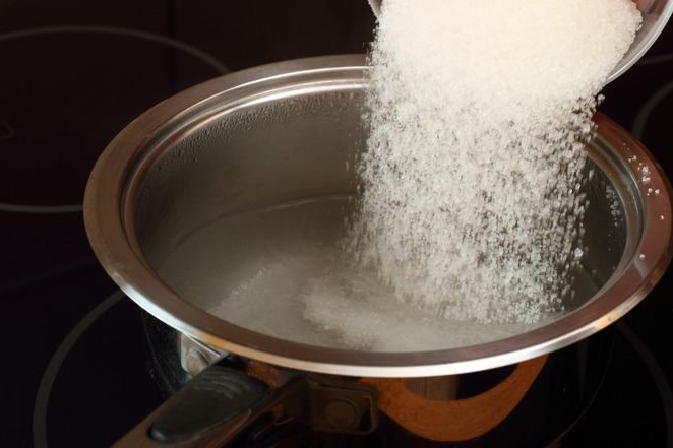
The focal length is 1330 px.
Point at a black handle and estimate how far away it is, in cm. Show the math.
Location: (207, 410)
Opposite edges: (114, 445), (301, 380)
Size in pixels = sqrt((301 - 114)^2 + (445 - 380)^2) = 198 px
True size ≈ 5.5 cm
Distance from the camera = focal length * true size / size in pixels = 1330 * 5.5 / 198 = 36.9 cm
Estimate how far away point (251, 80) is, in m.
0.501
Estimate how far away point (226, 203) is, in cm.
52.7
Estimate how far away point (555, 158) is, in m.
0.483
